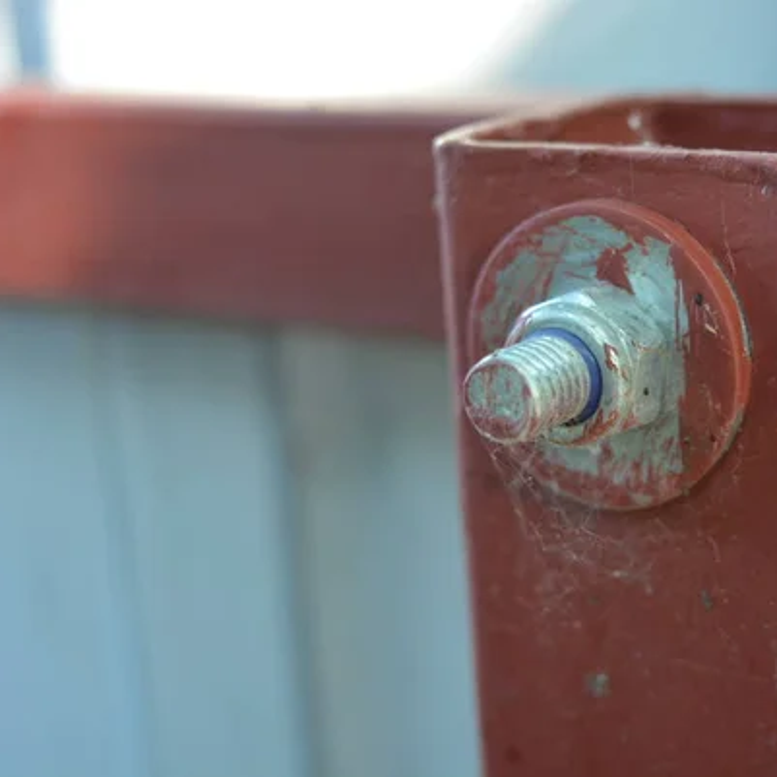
In this picture, how far from the camera is the galvanized bolt @ column 572, row 371?
Answer: About 24.5cm
Tell me the distance between the camera and the spot at column 522, row 357.
Answer: About 24.1cm
Estimate the camera's range to the blue thread coating on bolt @ column 590, row 369.
Answer: About 24.7cm
Report the depth value at the bolt threads @ column 528, row 388.
Answer: About 23.9cm
Where along the depth axis is the spot at column 630, row 281, counting from the camera?
Answer: About 25.5cm
How far does the camera sit from the spot at column 686, row 479?
Answer: About 25.9cm
Checking: how far is the spot at column 712, row 454 from my camera right now?
Answer: About 25.7cm
What is the true 3D distance from the bolt threads @ column 528, row 388 to the galvanized bolt @ column 572, row 371?
Answer: About 0.7cm
